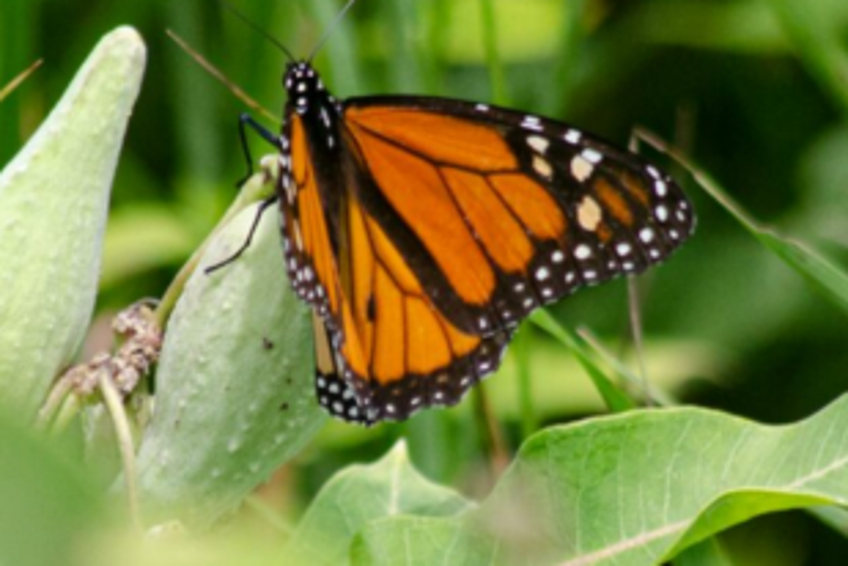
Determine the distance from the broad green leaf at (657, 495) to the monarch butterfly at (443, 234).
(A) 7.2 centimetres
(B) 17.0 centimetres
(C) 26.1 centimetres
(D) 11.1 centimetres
(D) 11.1 centimetres

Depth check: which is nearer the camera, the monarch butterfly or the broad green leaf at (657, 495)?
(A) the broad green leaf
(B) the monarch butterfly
(A) the broad green leaf

